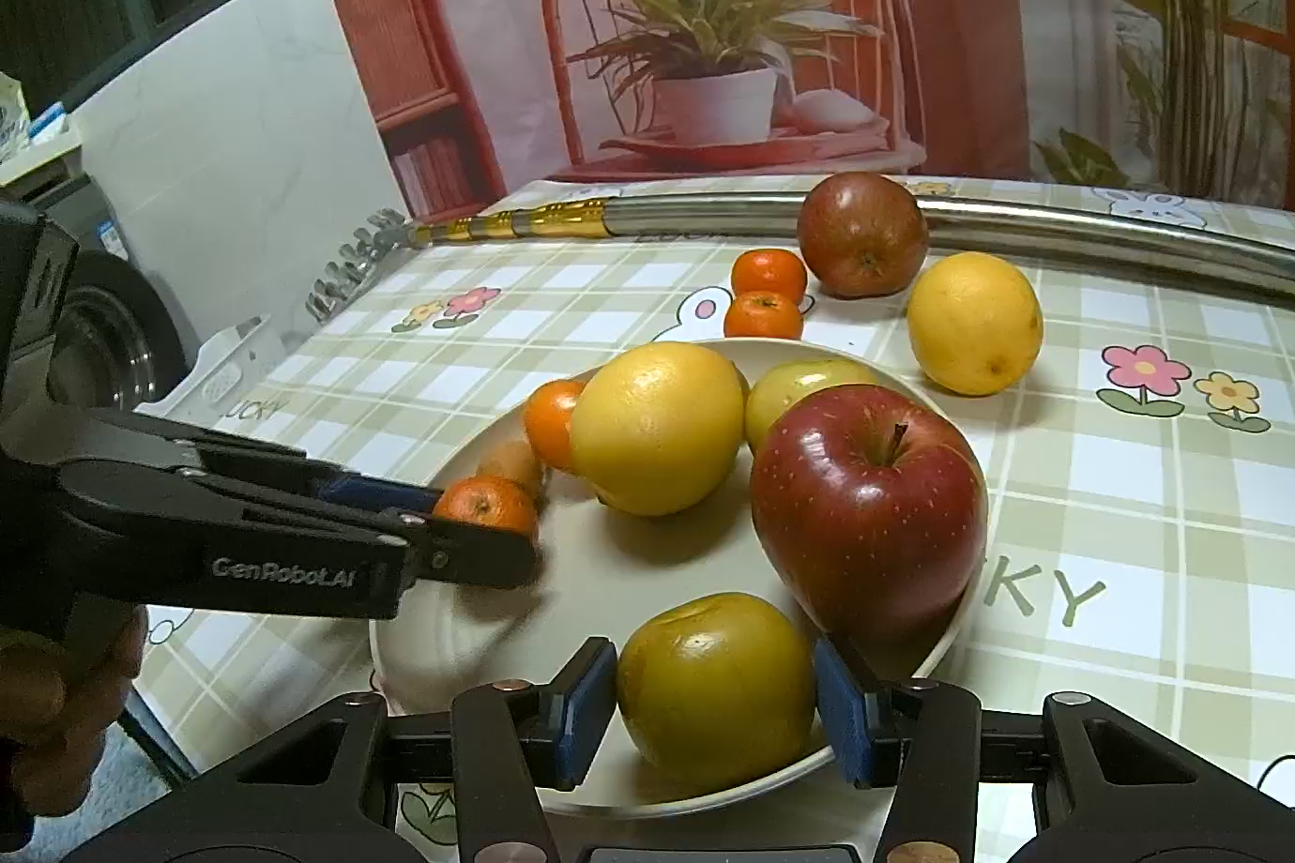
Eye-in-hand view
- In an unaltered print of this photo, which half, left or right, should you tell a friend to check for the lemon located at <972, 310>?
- right
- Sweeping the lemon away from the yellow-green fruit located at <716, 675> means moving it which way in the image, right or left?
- right
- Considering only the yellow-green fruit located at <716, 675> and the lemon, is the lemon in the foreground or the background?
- the background
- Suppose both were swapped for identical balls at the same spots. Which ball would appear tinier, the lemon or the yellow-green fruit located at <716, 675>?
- the lemon
